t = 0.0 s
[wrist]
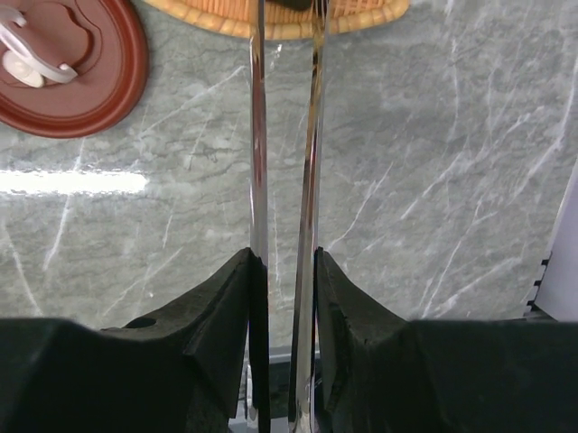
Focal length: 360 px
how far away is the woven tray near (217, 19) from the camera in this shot Close to 22.6cm.
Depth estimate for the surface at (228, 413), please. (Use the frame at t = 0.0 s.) The surface at (228, 413) sits about 9.1cm away.
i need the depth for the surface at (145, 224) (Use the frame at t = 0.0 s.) 28.9cm.
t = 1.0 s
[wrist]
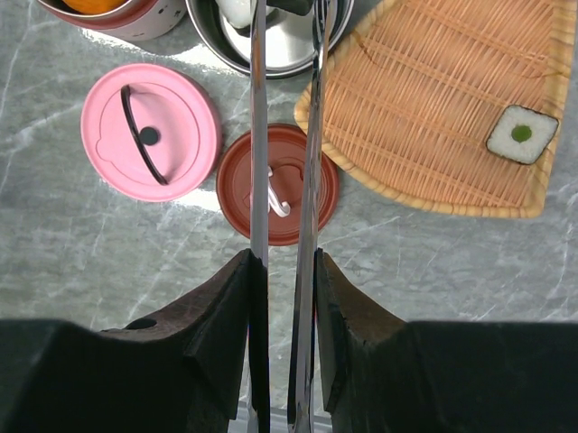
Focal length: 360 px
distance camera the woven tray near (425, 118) Around 32.0cm.
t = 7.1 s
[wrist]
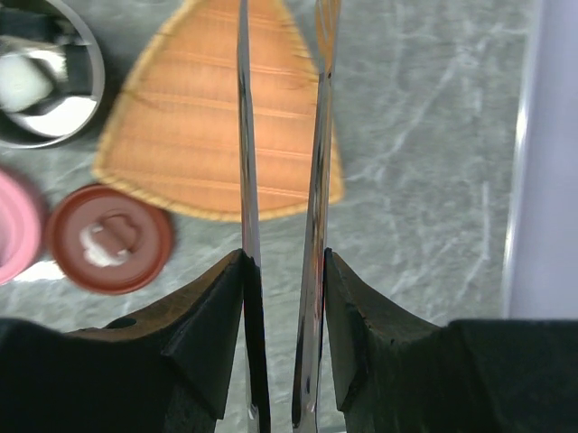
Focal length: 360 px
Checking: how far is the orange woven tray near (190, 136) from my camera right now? Somewhere near 34.9cm.
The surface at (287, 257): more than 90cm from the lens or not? Nope.
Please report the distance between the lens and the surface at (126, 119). Estimated at 31.6cm.
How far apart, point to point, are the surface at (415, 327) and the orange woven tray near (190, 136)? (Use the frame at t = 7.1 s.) About 32.1cm, straight-line.
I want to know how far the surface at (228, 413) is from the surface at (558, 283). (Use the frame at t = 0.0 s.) Around 47.3cm, point to point.
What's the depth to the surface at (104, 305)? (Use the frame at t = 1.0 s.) It's roughly 38.7cm from the lens.
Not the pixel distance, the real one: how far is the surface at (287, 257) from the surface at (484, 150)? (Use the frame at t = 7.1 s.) It's about 26.9cm.
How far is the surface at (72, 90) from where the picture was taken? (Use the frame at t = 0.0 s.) Around 23.0cm.
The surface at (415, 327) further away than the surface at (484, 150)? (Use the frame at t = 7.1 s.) Nope.
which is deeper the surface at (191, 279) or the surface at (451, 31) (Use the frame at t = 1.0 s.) The surface at (191, 279), by depth.
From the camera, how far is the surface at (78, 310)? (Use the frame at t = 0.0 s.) Its depth is about 30.3cm.
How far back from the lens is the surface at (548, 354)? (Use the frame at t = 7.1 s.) Around 3.1cm.
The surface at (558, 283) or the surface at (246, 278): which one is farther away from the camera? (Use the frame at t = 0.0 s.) That would be the surface at (558, 283).
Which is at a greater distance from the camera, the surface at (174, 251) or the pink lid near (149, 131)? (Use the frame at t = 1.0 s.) The surface at (174, 251).
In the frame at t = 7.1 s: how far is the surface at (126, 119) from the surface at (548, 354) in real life I get 34.8cm.
